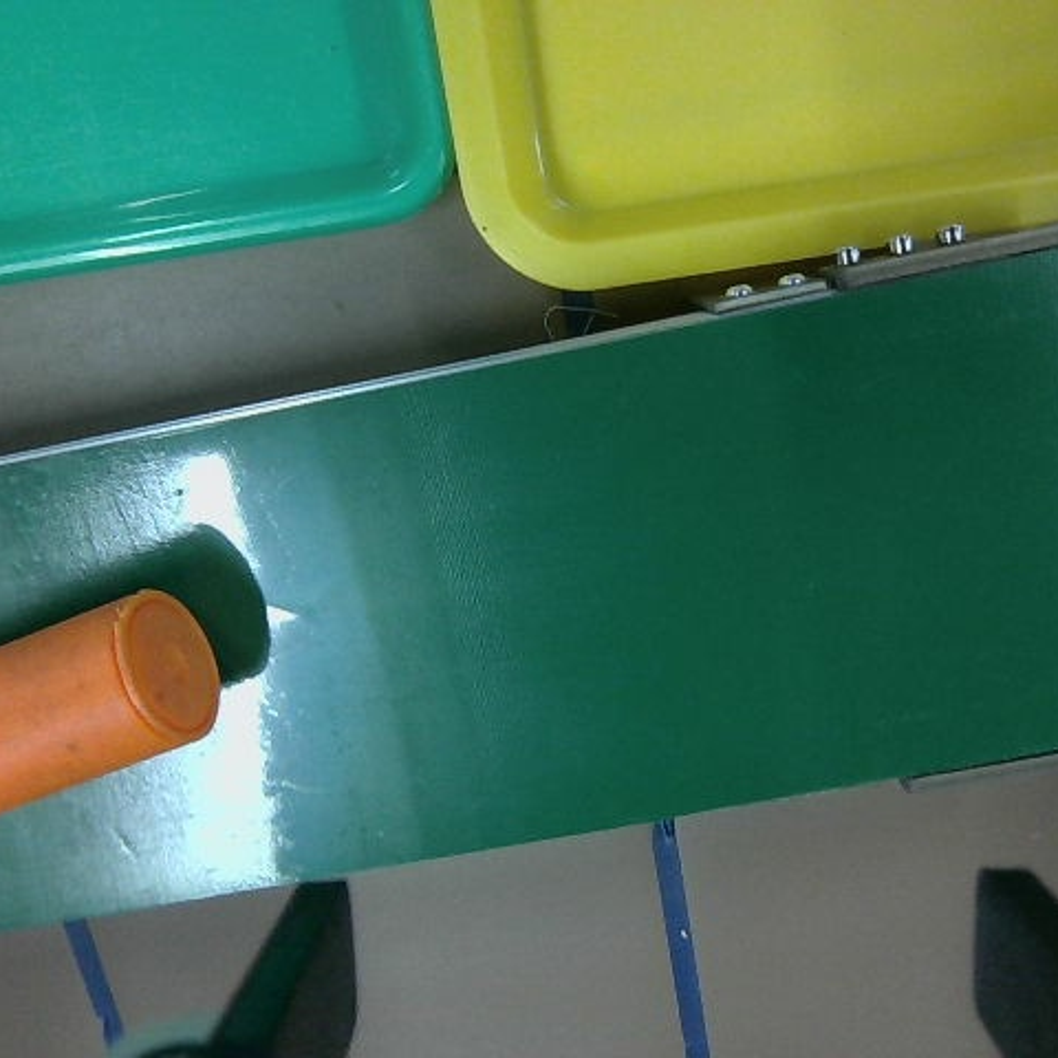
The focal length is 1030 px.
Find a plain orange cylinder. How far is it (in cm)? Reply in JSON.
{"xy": [109, 688], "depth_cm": 28.0}
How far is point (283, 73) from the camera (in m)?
0.329
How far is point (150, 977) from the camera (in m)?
0.429
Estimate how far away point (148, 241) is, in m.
0.322
